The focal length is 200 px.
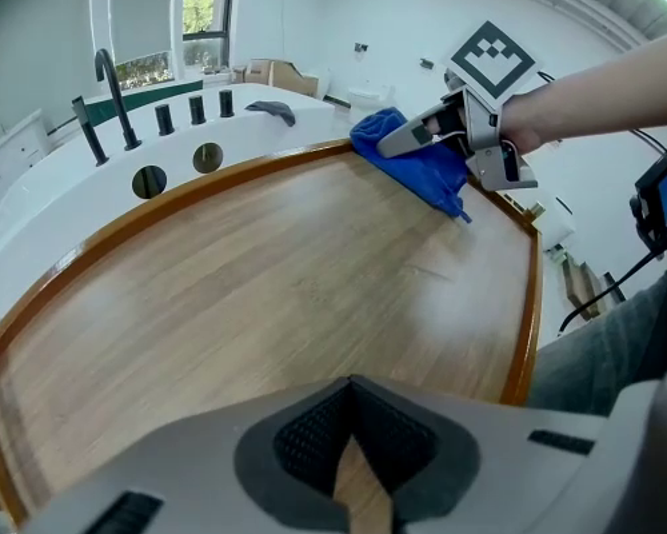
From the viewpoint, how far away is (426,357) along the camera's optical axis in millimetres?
119

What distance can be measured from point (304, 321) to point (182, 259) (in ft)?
0.309

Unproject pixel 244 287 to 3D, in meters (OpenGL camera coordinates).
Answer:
(-0.056, -0.013, -0.122)

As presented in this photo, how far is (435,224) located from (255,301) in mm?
187

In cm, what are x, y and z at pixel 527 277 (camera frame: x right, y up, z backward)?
(24.7, -1.0, -19.3)

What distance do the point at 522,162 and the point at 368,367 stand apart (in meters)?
0.259

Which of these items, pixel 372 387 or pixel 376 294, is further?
pixel 376 294

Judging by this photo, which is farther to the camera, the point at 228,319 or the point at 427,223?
the point at 427,223

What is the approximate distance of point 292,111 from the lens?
67.5cm

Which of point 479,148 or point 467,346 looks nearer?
point 467,346

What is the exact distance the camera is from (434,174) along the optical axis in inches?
8.16

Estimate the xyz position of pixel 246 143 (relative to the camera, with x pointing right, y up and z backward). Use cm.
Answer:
(-31.5, 44.1, -64.1)

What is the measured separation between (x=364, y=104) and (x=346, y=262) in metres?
3.007

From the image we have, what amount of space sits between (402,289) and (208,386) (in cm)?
13.9

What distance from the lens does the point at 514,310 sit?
6.19 inches

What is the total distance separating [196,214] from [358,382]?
0.540ft

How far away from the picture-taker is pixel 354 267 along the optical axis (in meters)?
0.147

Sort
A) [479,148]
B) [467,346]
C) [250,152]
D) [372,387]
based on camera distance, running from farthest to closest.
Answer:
[250,152] → [479,148] → [467,346] → [372,387]

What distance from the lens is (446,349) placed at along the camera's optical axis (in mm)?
125

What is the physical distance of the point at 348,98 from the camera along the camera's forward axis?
7.358ft

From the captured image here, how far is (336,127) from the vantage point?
2.310 meters

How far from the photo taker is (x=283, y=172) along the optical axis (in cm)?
19.0

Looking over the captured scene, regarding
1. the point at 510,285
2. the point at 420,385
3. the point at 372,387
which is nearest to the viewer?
the point at 372,387
